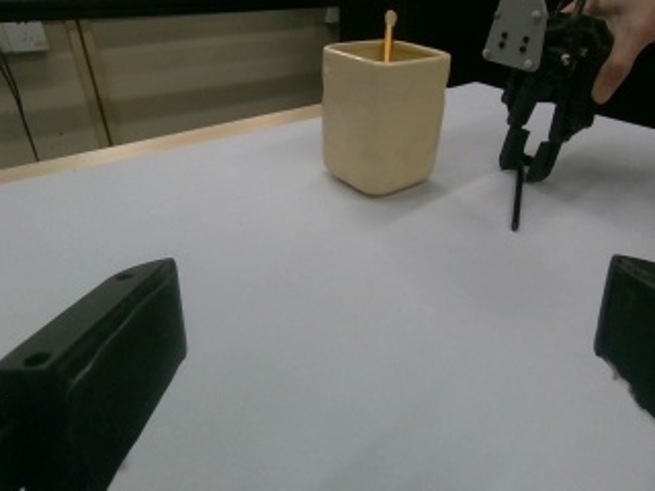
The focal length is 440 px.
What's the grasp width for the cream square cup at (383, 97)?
Best guess: 98 mm.
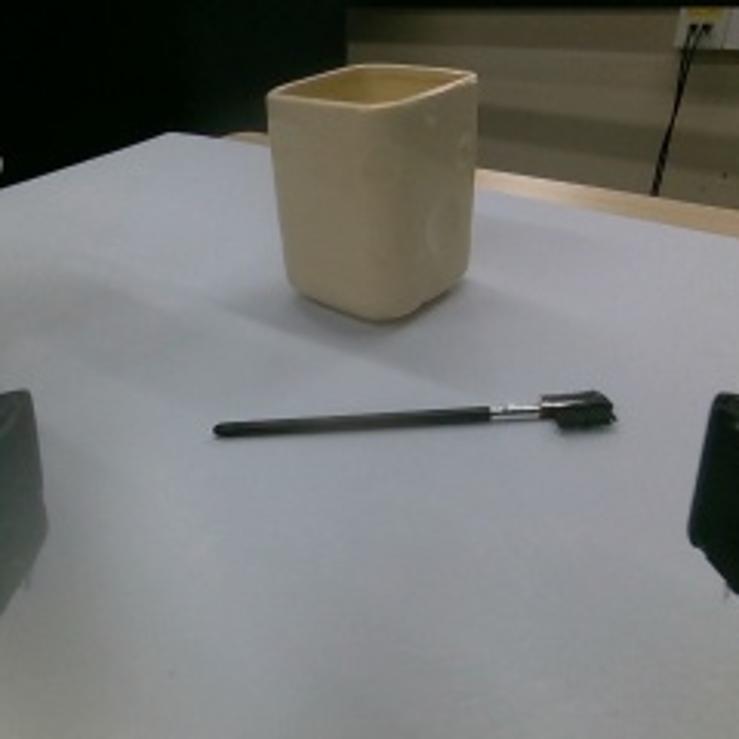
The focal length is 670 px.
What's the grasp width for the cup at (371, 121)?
Best guess: 98 mm.
